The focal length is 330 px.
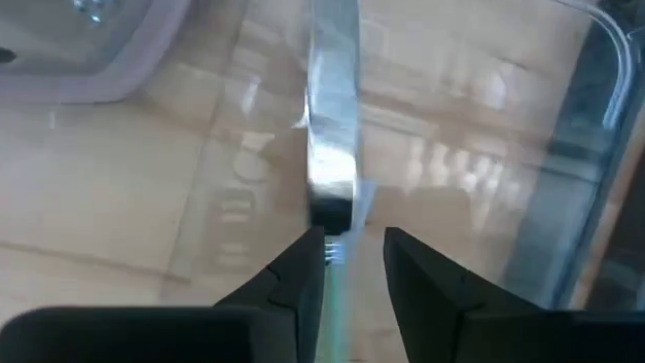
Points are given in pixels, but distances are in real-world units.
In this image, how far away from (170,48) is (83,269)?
0.284 ft

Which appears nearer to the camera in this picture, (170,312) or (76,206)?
(170,312)

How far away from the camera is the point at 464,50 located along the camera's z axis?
0.136 meters

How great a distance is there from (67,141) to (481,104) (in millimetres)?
159

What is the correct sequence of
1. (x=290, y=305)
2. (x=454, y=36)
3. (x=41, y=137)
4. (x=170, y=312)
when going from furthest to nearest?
(x=454, y=36)
(x=41, y=137)
(x=290, y=305)
(x=170, y=312)

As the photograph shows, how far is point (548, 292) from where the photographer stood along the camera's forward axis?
6.23 inches

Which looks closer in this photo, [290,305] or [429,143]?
[290,305]

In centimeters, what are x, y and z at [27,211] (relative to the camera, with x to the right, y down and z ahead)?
(-10.3, 1.0, 11.6)

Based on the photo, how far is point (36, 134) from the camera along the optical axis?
113mm

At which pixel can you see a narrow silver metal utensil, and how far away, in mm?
[332,131], 112 mm

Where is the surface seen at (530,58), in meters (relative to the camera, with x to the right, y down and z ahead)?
(0.089, -0.053, 0.142)

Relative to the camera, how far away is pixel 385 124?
0.134 metres

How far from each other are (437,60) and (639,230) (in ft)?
0.419

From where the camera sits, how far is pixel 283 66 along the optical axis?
0.406ft

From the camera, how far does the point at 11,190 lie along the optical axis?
0.115m

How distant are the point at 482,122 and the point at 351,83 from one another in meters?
0.068

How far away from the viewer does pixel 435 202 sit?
14.3 centimetres

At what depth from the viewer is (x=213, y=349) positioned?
3.4 centimetres
